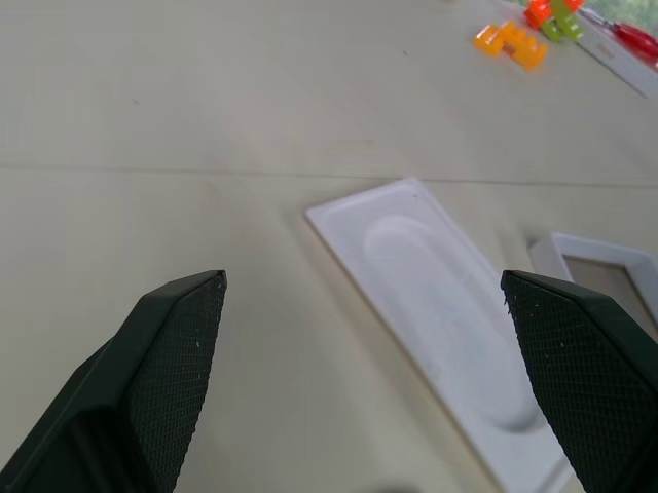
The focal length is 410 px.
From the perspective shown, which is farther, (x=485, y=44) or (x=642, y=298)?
(x=485, y=44)

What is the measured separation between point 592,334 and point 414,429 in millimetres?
116

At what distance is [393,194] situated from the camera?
0.248 m

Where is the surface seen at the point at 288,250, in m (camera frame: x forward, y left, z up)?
(0.197, 0.020, 0.000)

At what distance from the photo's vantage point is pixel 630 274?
287 mm

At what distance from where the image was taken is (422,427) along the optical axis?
169 millimetres

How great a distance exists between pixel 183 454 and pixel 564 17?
668 mm

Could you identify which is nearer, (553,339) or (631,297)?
(553,339)

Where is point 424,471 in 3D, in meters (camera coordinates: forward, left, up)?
(0.159, -0.038, -0.088)

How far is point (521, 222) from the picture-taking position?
27.8 cm

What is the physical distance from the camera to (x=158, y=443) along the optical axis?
6.4 cm

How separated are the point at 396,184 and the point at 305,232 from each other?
0.257 ft

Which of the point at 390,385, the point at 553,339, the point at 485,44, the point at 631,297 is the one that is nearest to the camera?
the point at 553,339

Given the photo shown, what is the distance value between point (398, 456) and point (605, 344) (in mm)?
115

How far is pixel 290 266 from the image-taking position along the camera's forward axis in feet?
0.630

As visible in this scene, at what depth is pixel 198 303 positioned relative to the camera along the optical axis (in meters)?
0.083

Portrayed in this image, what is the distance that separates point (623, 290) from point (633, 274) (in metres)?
0.025

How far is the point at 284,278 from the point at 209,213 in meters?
0.048

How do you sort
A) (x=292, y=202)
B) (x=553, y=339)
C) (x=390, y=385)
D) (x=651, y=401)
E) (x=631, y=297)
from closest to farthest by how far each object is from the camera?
(x=651, y=401) < (x=553, y=339) < (x=390, y=385) < (x=292, y=202) < (x=631, y=297)

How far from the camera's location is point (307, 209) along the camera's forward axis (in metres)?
0.217

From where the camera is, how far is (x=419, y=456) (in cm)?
16.2

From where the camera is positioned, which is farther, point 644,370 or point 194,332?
point 194,332

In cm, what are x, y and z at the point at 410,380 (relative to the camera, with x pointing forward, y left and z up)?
(17.9, -3.6, -5.8)
